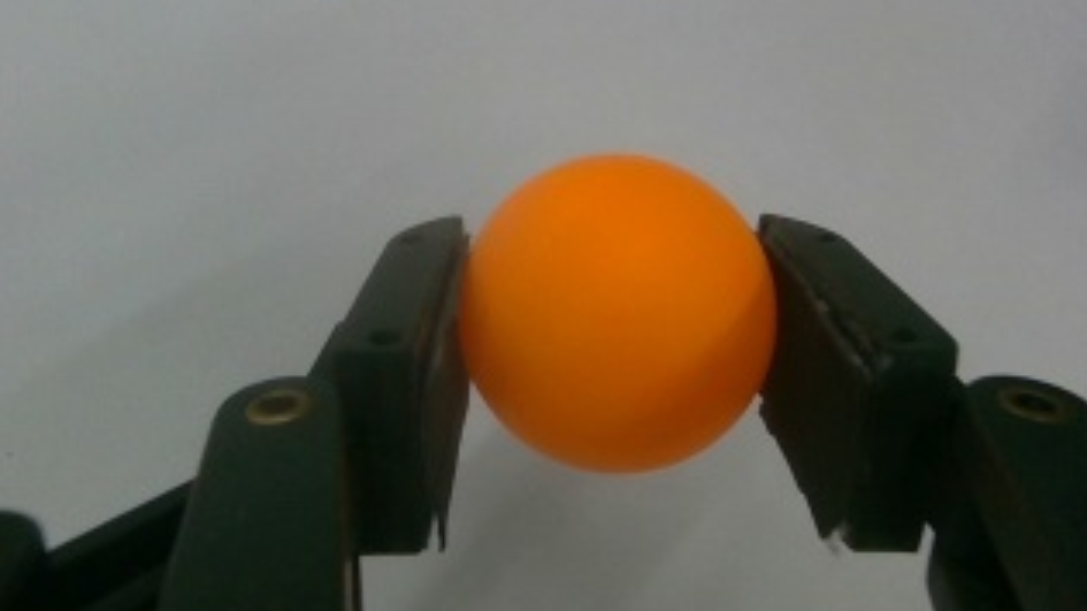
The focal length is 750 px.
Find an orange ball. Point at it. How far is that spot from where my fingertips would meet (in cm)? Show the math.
Where the fingertips would meet: at (602, 281), depth ≈ 11.4 cm
Orange ball: at (615, 315), depth ≈ 7.6 cm
Forward = object depth - fingertip depth = 7.6 - 11.4 = -3.8 cm
Right of the fingertips ≈ -0.2 cm
Down from the fingertips ≈ 0.1 cm
Straight-line distance = sqrt(forward^2 + right^2 + down^2) = sqrt((-3.8)^2 + (-0.2)^2 + 0.1^2) = 3.8 cm
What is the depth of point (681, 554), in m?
0.147
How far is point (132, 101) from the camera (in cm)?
17.3
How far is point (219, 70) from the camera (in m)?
0.182
